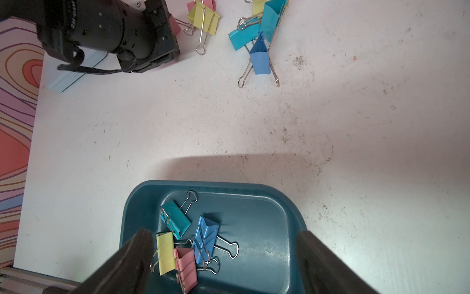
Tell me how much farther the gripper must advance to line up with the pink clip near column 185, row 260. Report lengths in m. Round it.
0.09 m
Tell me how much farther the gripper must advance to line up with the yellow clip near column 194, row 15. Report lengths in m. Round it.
0.28 m
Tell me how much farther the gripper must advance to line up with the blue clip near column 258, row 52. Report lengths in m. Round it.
0.20 m
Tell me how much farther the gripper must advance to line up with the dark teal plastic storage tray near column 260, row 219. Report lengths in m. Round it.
0.11 m
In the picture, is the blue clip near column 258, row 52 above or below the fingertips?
above
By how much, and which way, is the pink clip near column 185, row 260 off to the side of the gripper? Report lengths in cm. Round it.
6 cm to the left
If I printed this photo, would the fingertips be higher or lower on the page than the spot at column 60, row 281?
higher
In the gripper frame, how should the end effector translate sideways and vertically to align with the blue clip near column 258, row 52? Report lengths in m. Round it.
0.04 m to the right and 0.10 m up
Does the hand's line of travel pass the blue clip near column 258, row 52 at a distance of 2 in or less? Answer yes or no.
no
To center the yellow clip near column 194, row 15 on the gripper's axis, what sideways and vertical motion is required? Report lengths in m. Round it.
0.06 m to the left and 0.15 m up
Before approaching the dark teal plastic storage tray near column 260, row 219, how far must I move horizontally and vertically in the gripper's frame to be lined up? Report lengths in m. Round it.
0.05 m to the right and 0.10 m down
